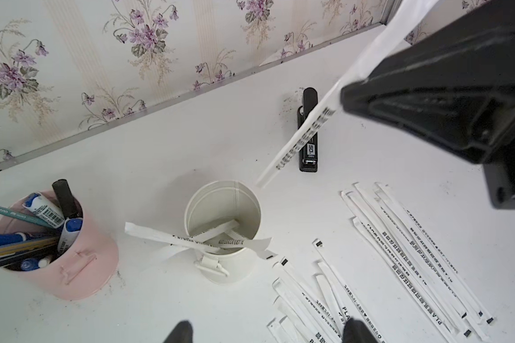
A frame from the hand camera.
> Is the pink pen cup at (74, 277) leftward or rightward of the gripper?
left
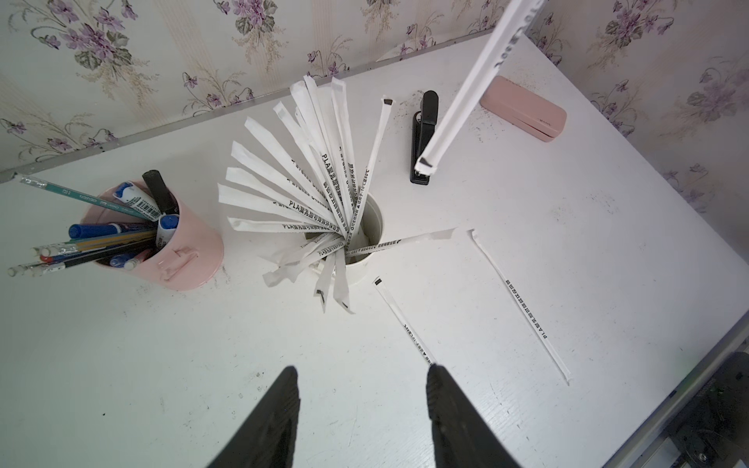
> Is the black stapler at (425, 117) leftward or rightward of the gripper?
right
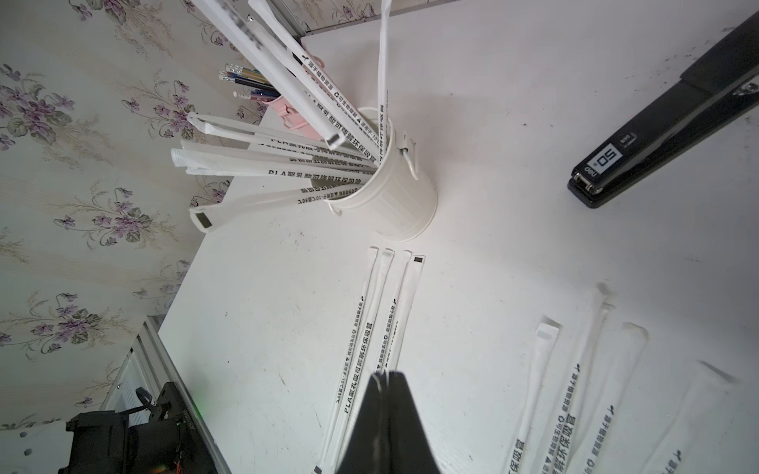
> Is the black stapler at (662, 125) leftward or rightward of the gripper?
right
